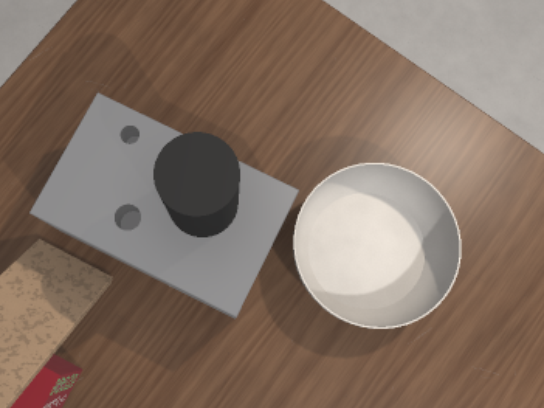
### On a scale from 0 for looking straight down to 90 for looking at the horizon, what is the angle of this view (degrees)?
approximately 14°

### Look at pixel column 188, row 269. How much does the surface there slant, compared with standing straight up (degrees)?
approximately 90°

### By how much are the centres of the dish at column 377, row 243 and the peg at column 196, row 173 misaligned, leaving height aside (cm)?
approximately 11.5cm

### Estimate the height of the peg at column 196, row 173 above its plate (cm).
approximately 6.3cm

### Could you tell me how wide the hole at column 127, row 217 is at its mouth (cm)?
approximately 1.6cm

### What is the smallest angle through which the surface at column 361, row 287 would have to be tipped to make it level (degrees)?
approximately 0°

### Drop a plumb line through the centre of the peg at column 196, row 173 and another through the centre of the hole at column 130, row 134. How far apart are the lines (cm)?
approximately 6.2cm

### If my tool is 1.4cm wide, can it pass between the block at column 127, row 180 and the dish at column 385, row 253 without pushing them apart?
no

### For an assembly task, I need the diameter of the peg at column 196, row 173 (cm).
approximately 4.3cm

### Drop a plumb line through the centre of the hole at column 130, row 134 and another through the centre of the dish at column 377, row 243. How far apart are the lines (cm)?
approximately 17.0cm

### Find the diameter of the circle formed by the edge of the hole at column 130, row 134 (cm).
approximately 1.2cm

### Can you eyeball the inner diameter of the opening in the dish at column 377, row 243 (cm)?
approximately 10.7cm

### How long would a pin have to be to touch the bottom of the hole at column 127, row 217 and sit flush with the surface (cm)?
approximately 2.0cm

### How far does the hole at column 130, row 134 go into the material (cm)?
approximately 1.9cm

